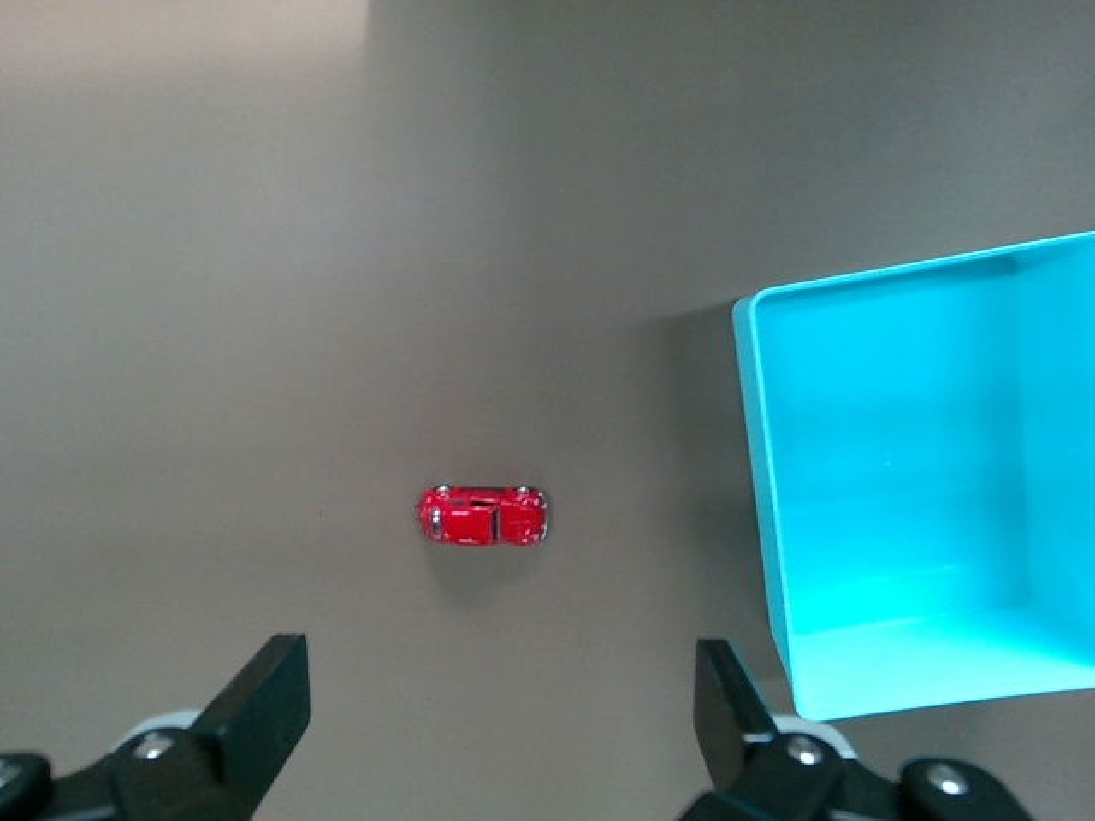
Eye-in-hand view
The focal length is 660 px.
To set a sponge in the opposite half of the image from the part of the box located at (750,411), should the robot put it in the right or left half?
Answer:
left
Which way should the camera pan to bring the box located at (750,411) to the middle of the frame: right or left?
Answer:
right
